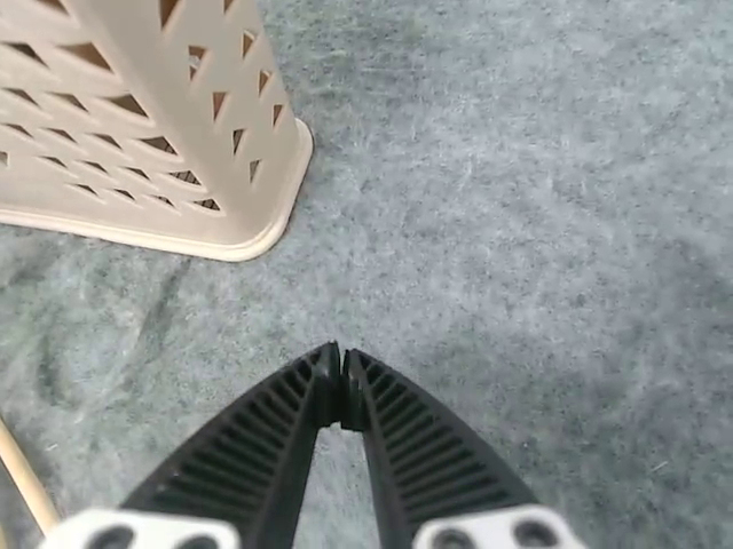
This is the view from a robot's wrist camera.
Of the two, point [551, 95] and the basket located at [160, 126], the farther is point [551, 95].
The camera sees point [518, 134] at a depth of 212 millimeters.
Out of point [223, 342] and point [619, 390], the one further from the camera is point [223, 342].
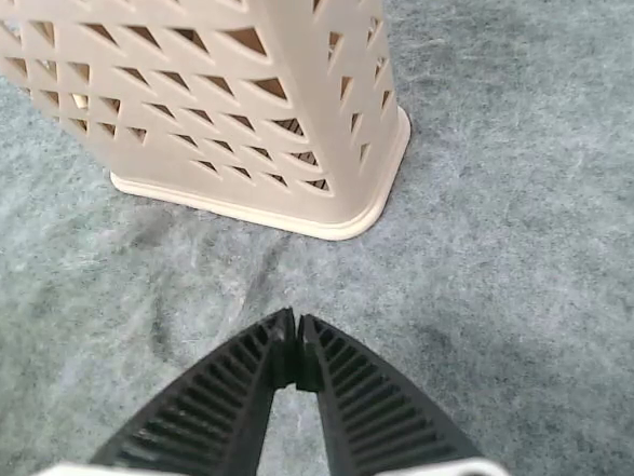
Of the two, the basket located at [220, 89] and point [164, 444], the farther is the basket located at [220, 89].
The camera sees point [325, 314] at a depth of 185 millimeters.
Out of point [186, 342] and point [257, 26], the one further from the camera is point [186, 342].
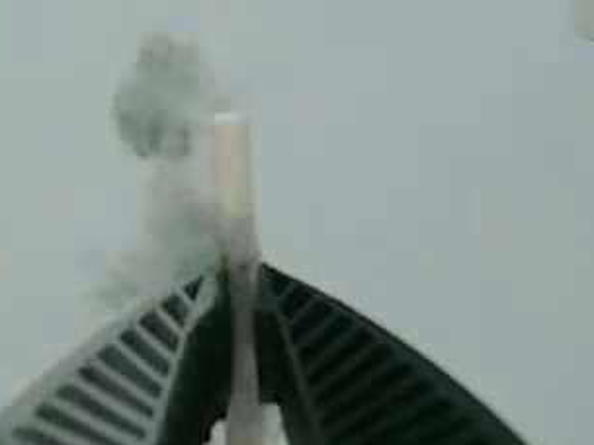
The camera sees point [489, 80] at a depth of 329 millimeters.
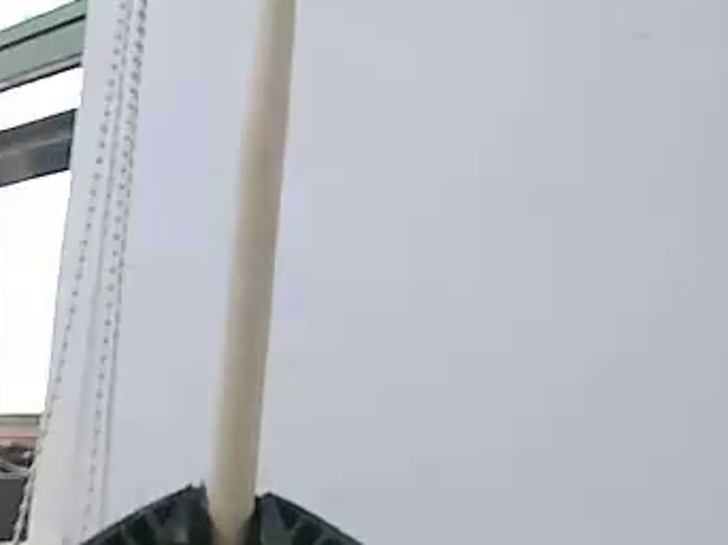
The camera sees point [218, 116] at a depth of 711 millimeters.
